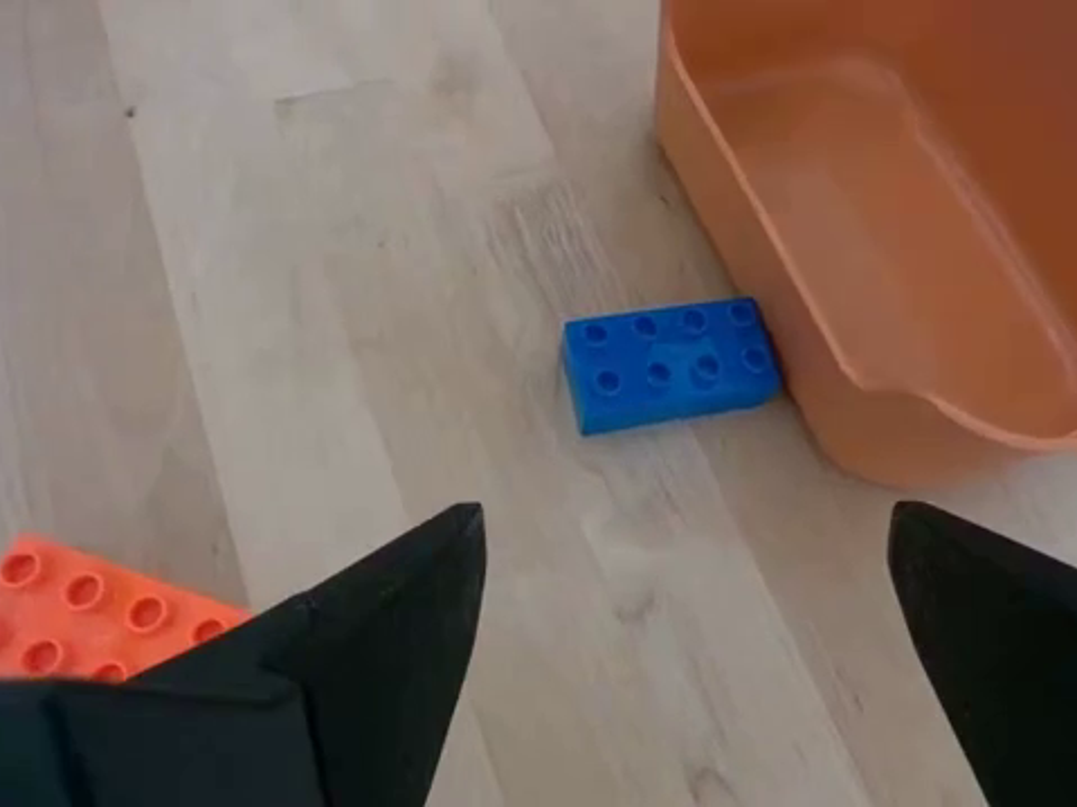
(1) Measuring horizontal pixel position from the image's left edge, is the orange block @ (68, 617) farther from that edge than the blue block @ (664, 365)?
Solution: No.
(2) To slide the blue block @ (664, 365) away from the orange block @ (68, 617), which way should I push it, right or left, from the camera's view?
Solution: Right.
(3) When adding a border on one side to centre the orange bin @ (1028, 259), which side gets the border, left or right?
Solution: Right.
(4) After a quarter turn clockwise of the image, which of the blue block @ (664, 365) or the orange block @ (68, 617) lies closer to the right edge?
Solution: The blue block.
